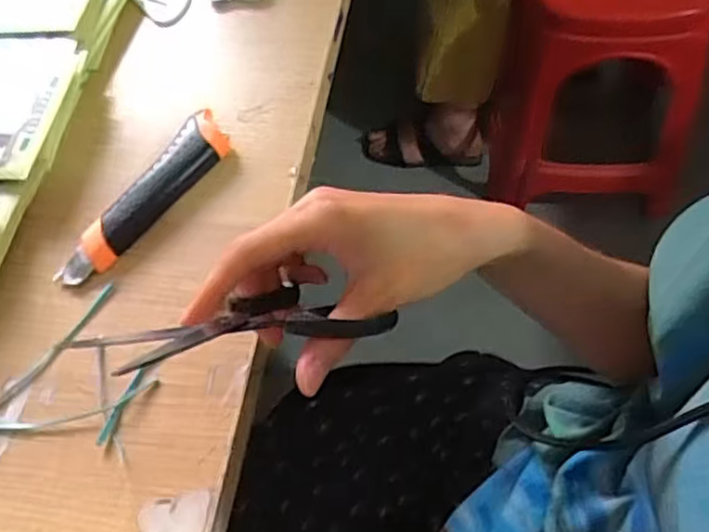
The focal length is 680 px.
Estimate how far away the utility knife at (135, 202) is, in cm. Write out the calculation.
Opposite edges: (218, 124), (59, 283)
Physical size across the view ≈ 14.8 cm
Size in pixels = √((218 − 59)² + (283 − 124)²) = 225 px
Depth = focal length × physical size / size in pixels = 680 × 14.8 / 225 = 44.7 cm
